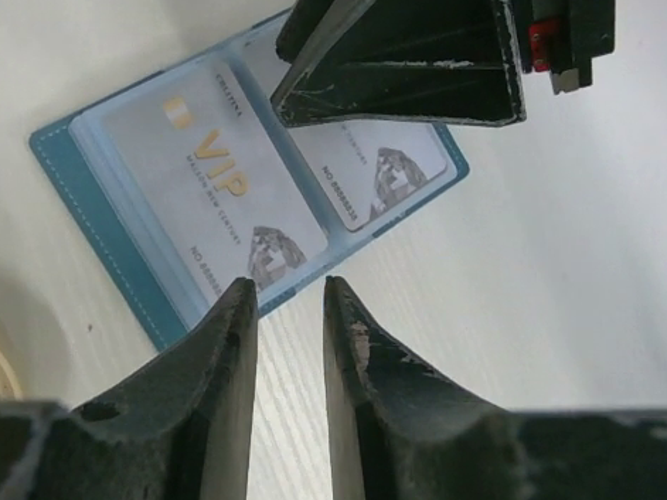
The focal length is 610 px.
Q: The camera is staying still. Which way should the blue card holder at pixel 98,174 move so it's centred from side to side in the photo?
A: right
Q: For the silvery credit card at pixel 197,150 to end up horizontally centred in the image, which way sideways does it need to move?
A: right
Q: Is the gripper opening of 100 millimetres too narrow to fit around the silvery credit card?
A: no
